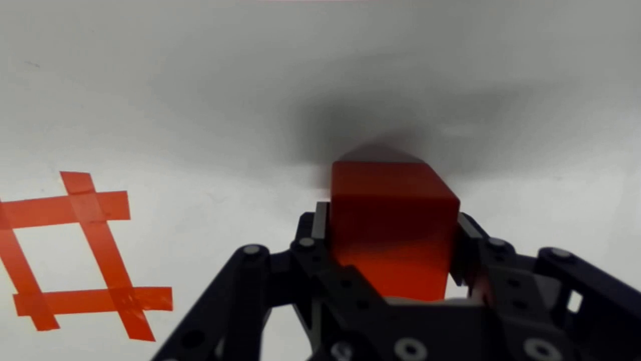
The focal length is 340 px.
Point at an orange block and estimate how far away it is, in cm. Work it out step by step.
Pixel: (400, 276)
Opposite edges: (329, 218), (457, 228)
Span in the image = sqrt((457 - 329)^2 + (228 - 218)^2) = 128 px
Actual span: about 5.1 cm
Depth = focal length * actual span / span in the image = 340 * 5.1 / 128 = 13.5 cm
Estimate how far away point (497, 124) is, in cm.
16.8
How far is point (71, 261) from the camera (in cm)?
22.0
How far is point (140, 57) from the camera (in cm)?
17.2
